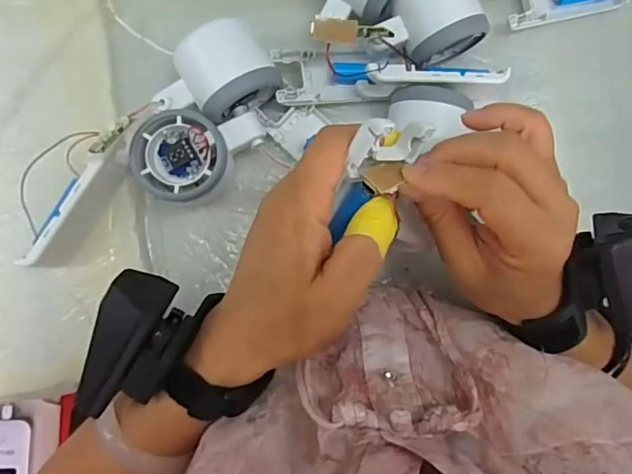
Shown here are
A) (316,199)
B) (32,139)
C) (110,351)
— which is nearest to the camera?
(316,199)

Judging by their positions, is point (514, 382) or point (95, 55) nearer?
point (514, 382)

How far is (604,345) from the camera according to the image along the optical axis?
12.43 inches

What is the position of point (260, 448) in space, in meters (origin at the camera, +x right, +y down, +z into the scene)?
(-0.025, 0.098, 0.246)

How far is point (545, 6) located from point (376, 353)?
29.2cm

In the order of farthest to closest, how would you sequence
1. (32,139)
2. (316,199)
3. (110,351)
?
(32,139), (110,351), (316,199)

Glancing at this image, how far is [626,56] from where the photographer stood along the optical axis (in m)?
0.372

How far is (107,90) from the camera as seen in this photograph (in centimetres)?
36.1

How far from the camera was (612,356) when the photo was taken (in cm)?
31.9

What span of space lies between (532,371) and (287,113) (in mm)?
234

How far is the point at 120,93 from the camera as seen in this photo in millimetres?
363

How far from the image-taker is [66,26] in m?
0.355

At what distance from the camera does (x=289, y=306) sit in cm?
23.3

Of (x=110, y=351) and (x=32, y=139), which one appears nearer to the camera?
(x=110, y=351)

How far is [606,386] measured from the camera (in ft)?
0.836

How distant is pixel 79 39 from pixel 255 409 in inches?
11.01

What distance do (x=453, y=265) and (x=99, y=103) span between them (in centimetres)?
27.1

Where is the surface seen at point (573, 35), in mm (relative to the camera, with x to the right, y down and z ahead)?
(205, -160, 373)

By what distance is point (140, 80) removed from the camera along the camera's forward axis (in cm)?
36.6

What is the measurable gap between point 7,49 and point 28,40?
0.015 m

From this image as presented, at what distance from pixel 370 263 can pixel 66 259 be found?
229 mm

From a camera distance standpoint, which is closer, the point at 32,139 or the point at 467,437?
the point at 467,437

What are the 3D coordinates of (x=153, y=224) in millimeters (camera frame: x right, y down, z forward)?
(-114, -10, 363)
